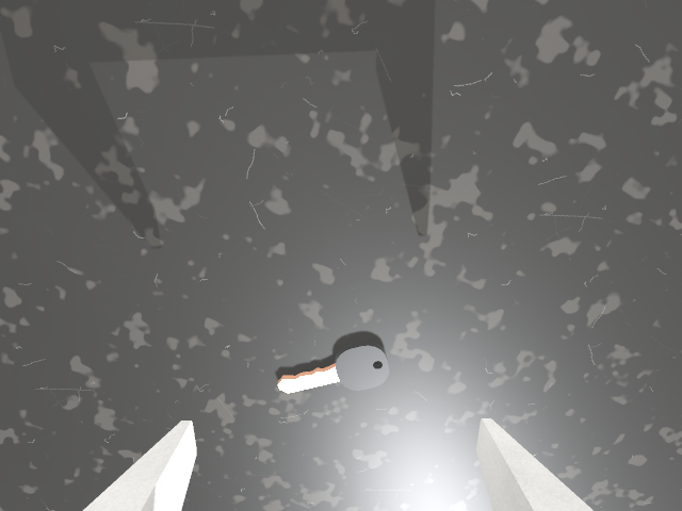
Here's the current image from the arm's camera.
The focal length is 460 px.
fingertips to the spot at column 21, row 325 along approach axis: 40 millimeters.
the spot at column 145, row 440 lateral side vs the fingertips: Left.
the key approach-axis distance ahead of gripper: 40 millimeters.
the spot at column 21, row 325 left-right relation to gripper: Left.
the key sideways distance from gripper: 3 millimeters right.
required lateral move for the spot at column 196, row 269: Left.
